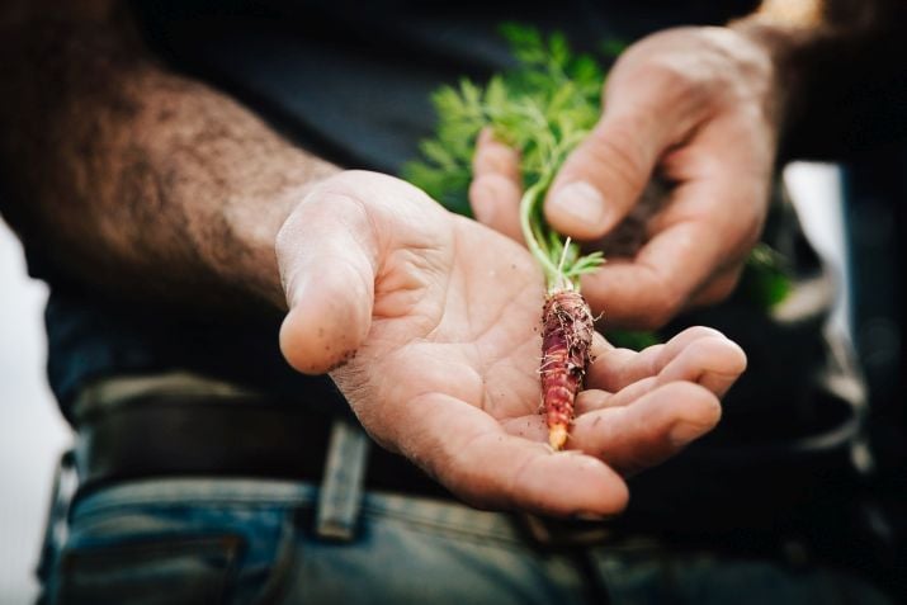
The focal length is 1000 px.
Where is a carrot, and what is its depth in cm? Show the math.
Pixel: (563, 358)
Endpoints: (556, 449), (568, 289)
Apparent size = √((568 − 556)² + (449 − 289)²) = 160 px
Physical size ≈ 5.4 cm
Depth = focal length × physical size ÷ apparent size = 1000 × 5.4 ÷ 160 = 33.8 cm
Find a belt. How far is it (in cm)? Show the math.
Pixel: (222, 444)
Endpoints: (78, 434), (448, 492)
Apparent size = √((448 − 78)² + (492 − 434)²) = 375 px
Physical size ≈ 16.3 cm
Depth = focal length × physical size ÷ apparent size = 1000 × 16.3 ÷ 375 = 43.5 cm
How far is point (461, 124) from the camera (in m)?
0.448
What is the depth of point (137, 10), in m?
0.489
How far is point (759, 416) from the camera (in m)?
0.488
